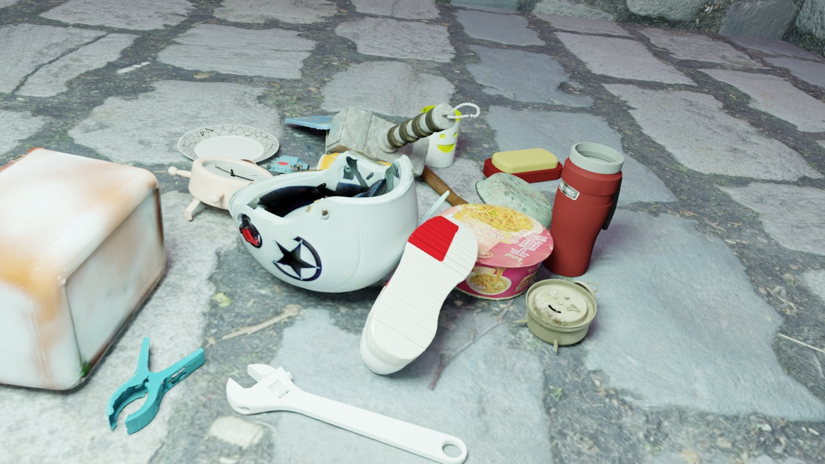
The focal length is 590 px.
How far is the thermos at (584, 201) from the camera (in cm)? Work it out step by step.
Opposite edges: (601, 144), (563, 276)
Real size across the line of sight ≈ 21.3 cm
Size in the image = √((601 - 563)² + (276 - 144)²) = 137 px
Depth = focal length × real size / size in the image = 590 × 21.3 / 137 = 91.7 cm
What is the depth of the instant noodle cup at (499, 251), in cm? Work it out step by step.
Opposite edges: (440, 214), (553, 247)
Real size across the line of sight ≈ 17.8 cm
Size in the image = √((553 - 440)² + (247 - 214)²) = 118 px
Depth = focal length × real size / size in the image = 590 × 17.8 / 118 = 89.0 cm
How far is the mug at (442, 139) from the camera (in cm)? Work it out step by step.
Opposite edges: (434, 105), (438, 168)
Real size across the line of sight ≈ 13.0 cm
Size in the image = √((438 - 434)² + (168 - 105)²) = 63 px
Depth = focal length × real size / size in the image = 590 × 13.0 / 63 = 121.7 cm
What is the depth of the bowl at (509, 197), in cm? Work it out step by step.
Opposite edges: (476, 182), (552, 213)
Real size across the line of sight ≈ 14.3 cm
Size in the image = √((552 - 476)² + (213 - 182)²) = 82 px
Depth = focal length × real size / size in the image = 590 × 14.3 / 82 = 102.9 cm
